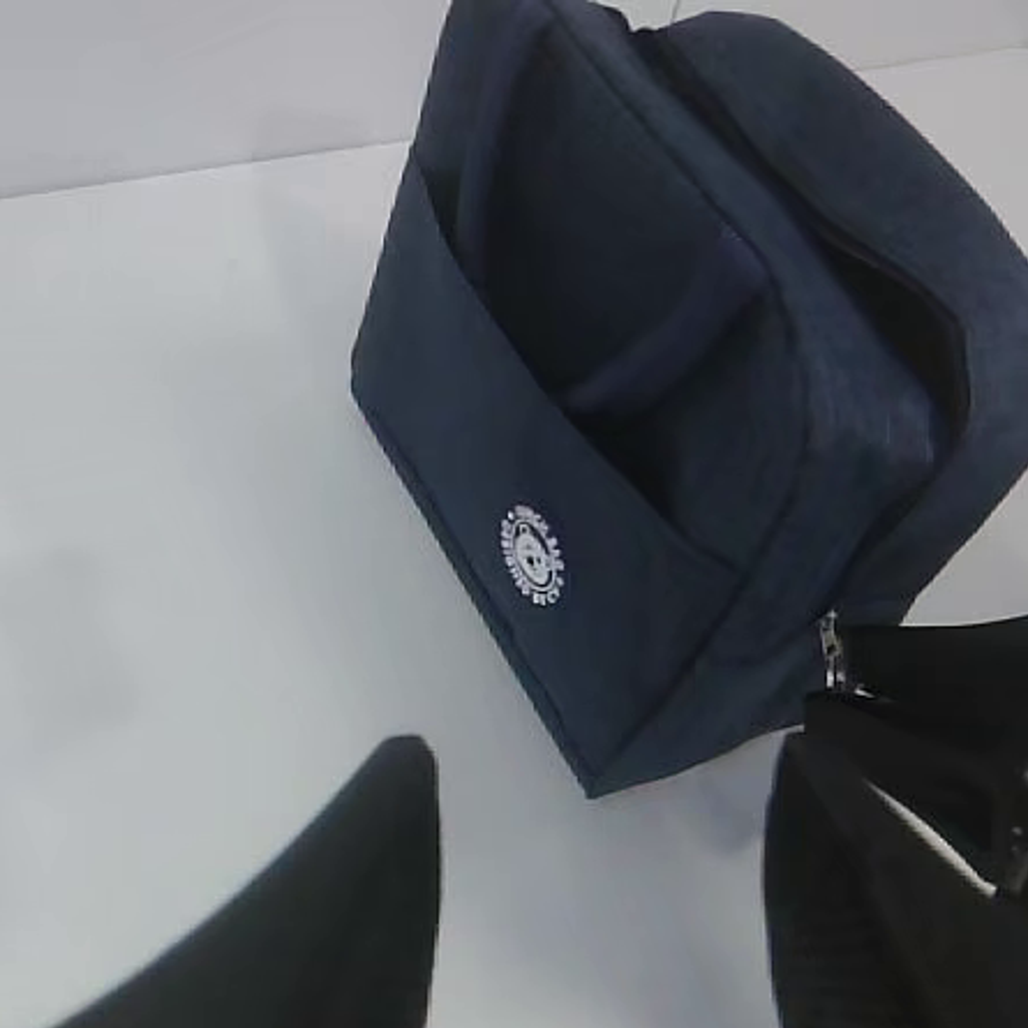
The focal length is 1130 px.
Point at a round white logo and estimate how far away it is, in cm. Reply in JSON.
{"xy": [530, 548], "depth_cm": 37.4}
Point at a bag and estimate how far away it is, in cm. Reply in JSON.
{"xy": [710, 359], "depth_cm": 29.7}
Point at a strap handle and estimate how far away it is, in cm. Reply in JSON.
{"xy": [627, 386], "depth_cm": 31.8}
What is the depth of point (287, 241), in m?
0.513
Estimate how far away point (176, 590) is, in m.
0.401
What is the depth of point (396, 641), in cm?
41.0
